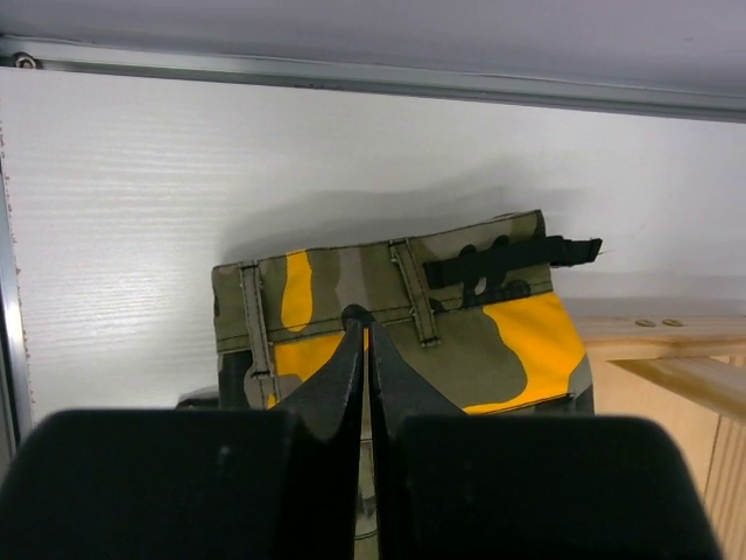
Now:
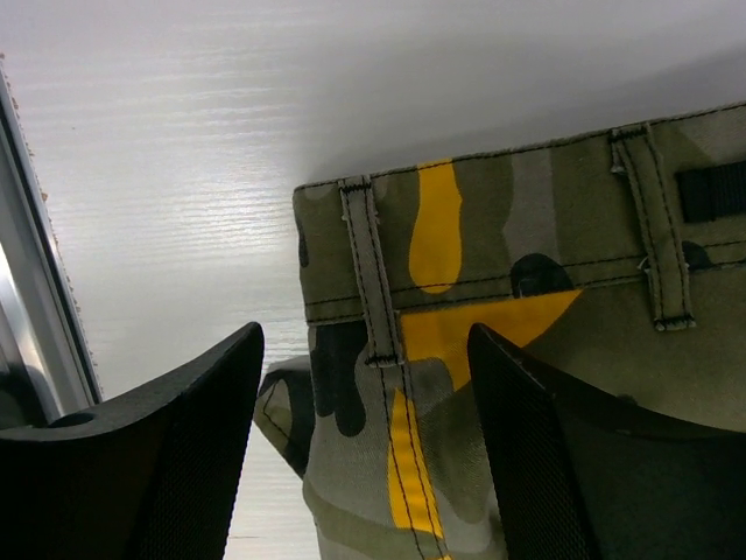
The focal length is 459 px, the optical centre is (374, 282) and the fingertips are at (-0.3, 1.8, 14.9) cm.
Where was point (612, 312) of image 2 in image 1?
[397, 342]
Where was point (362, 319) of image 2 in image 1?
[250, 348]
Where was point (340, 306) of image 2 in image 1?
[238, 340]
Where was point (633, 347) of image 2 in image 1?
[410, 356]
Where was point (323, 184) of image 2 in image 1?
[230, 265]
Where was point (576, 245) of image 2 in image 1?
[376, 300]
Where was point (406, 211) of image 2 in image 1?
[279, 281]
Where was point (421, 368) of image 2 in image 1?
[285, 380]
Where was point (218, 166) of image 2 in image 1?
[155, 253]
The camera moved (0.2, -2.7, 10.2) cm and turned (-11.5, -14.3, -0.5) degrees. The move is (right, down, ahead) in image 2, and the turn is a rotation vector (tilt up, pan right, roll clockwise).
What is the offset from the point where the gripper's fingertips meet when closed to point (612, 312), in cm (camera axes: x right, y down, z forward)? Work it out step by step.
Same point in image 1: (397, 342)
Lens distortion: small
Without the rotation = (397, 342) rotated by (11.5, 14.3, 0.5) degrees = (516, 250)
Shift in x = 516 - 612 = -96 px
Pixels from centre = 516 - 374 = 142 px
Depth = (focal length * move right - pixels from centre * move ahead) / shift = (459 * 0.2 - 142 * 10.2) / (-96) = (91.8 - 1448.4) / (-96) = -1356.6 / (-96) = 14.1 cm
Right of the camera = (x - centre x) * depth / focal length = (612 - 374) * 14.1 / 459 = 7.3 cm
Down from the camera = (y - centre y) * depth / focal length = (312 - 282) * 14.1 / 459 = 0.9 cm
Offset = (right, down, depth) - fingertips = (7.3, 0.9, 14.1) - (-0.3, 1.8, 14.9) = (7.6, -0.9, -0.8) cm
Between the fingers? no
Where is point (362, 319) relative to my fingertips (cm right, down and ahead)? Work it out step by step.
Same point in image 1: (250, 348)
Lens distortion: small
Without the rotation = (250, 348) rotated by (11.5, 14.3, 0.5) degrees = (368, 254)
Shift in y = 254 - 319 = -65 px
Pixels from centre = 254 - 282 = -28 px
Depth = (focal length * move down - pixels from centre * move ahead) / shift = (459 * (-2.7) - (-28) * 10.2) / (-65) = (-1239.3 - (-285.6)) / (-65) = -953.7 / (-65) = 14.7 cm
Right of the camera = (x - centre x) * depth / focal length = (362 - 374) * 14.7 / 459 = -0.4 cm
Down from the camera = (y - centre y) * depth / focal length = (319 - 282) * 14.7 / 459 = 1.2 cm
Offset = (right, down, depth) - fingertips = (-0.4, 1.2, 14.7) - (-0.3, 1.8, 14.9) = (-0.1, -0.6, -0.2) cm
Between the fingers? yes
